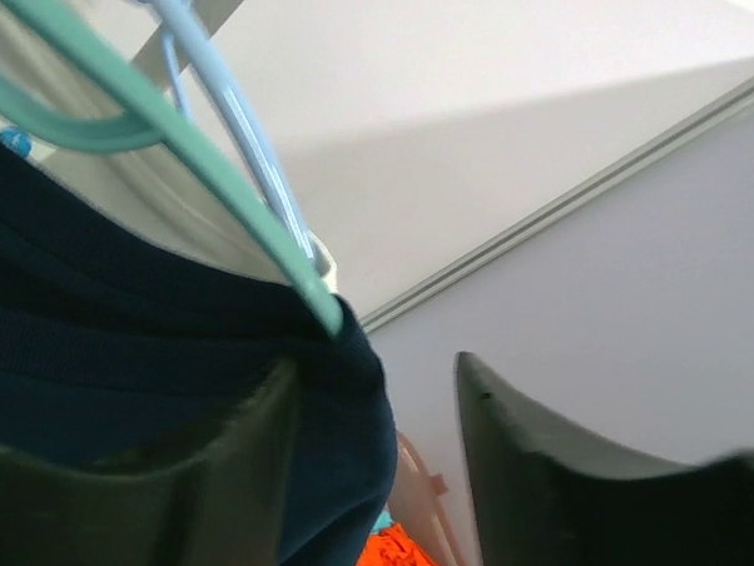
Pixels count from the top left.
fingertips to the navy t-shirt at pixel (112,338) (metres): 0.074
